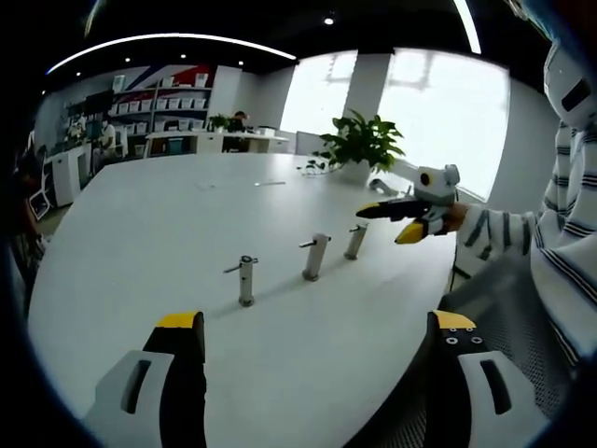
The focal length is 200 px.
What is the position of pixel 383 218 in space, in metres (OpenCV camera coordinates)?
(0.217, -0.029, 0.571)

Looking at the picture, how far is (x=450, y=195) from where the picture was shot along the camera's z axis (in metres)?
0.278

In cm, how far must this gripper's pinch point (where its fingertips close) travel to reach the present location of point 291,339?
9.2

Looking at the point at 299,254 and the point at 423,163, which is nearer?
the point at 299,254

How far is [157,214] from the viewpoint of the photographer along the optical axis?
318 mm

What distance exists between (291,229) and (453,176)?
1.059 feet

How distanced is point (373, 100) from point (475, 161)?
162.1 cm

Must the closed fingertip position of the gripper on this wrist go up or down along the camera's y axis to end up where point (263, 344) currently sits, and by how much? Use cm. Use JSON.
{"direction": "down", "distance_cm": 5.8}

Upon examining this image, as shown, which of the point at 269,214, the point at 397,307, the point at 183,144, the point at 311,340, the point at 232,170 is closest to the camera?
the point at 311,340

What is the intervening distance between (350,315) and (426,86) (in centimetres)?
286.2

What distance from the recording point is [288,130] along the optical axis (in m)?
3.804

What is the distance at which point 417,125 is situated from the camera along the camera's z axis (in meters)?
2.011

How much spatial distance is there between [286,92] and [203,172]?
4.133 meters

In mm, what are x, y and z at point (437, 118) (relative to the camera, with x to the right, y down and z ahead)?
(1547, -1356, 1789)

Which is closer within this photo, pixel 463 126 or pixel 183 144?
pixel 463 126

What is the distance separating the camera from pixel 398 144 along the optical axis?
225.2 cm

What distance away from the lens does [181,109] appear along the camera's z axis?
10.699 ft

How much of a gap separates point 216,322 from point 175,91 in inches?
212.11

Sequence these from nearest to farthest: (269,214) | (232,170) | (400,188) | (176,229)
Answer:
1. (176,229)
2. (269,214)
3. (232,170)
4. (400,188)

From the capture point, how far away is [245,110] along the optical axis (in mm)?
4498

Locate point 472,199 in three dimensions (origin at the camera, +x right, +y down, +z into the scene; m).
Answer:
(1.802, -0.327, 1.668)

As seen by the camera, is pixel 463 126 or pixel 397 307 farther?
pixel 463 126

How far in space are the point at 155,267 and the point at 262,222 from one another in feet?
0.749

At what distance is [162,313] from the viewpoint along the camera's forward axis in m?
0.158

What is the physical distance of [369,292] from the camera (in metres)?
0.273

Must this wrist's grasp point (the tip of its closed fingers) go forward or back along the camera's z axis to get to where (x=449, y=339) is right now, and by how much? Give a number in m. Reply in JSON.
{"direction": "back", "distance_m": 0.048}

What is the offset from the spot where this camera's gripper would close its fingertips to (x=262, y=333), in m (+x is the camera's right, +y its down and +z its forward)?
(-0.055, 0.051, 0.065)
